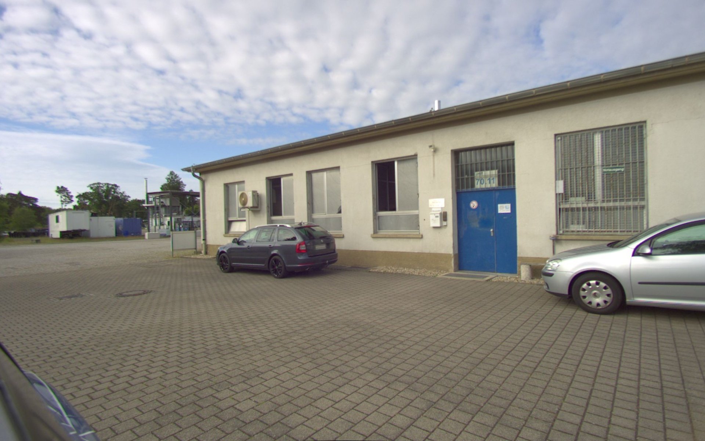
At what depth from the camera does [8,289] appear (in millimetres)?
10899

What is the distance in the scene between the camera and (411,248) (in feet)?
34.7

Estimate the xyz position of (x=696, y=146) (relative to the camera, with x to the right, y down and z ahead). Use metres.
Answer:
(6.48, -1.32, 6.80)

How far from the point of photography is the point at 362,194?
11.6 metres

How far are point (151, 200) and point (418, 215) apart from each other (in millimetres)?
61258

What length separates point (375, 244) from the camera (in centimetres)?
1138

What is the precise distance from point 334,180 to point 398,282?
15.6ft

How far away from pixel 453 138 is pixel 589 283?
5.27 metres

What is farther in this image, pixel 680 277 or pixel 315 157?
pixel 315 157

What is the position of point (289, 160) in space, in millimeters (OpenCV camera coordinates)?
(-2187, -2179, 13864)

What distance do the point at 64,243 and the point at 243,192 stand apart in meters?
42.8

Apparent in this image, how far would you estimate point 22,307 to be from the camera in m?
8.42

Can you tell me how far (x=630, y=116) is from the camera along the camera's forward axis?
7389mm

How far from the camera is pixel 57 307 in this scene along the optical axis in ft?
27.6

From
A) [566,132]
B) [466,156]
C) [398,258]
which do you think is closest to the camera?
[566,132]

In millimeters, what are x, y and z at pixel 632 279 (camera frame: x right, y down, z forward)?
(4032, 823, 5179)

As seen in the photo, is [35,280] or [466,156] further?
[35,280]

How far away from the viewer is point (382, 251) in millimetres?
11234

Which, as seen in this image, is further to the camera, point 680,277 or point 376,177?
point 376,177

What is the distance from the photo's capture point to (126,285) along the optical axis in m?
11.1

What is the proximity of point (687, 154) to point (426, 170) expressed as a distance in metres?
5.36

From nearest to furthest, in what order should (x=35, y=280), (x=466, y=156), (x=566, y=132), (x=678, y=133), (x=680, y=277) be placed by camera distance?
(x=680, y=277)
(x=678, y=133)
(x=566, y=132)
(x=466, y=156)
(x=35, y=280)

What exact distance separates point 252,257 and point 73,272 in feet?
30.6
